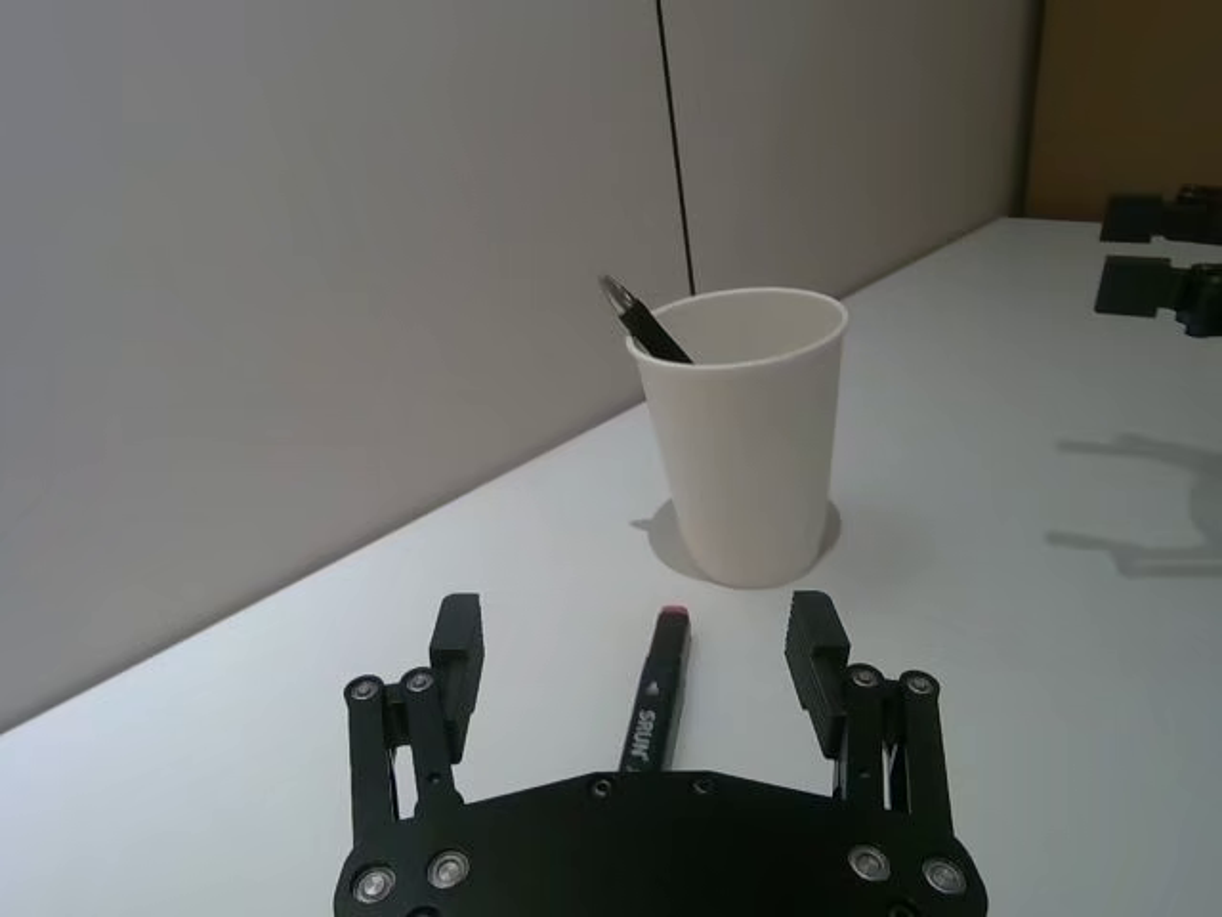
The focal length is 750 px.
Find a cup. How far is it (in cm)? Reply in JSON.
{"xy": [745, 415], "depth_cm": 28.0}
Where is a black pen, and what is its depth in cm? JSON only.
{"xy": [634, 314], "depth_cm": 30.5}
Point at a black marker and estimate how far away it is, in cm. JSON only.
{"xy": [659, 692], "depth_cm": 27.2}
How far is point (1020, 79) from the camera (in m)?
0.735
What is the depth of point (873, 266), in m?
0.666
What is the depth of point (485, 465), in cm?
46.2
